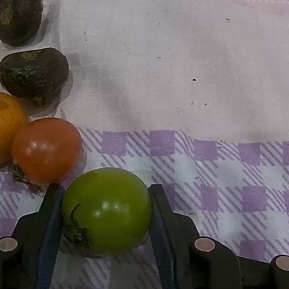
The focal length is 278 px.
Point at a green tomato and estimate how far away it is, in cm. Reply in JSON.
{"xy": [107, 210], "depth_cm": 9.6}
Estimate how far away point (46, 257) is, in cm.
7.8
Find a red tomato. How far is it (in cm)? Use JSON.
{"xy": [47, 149], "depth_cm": 11.8}
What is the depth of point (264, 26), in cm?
17.5
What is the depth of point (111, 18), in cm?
18.7
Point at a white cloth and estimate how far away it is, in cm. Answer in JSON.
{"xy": [192, 31], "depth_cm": 17.6}
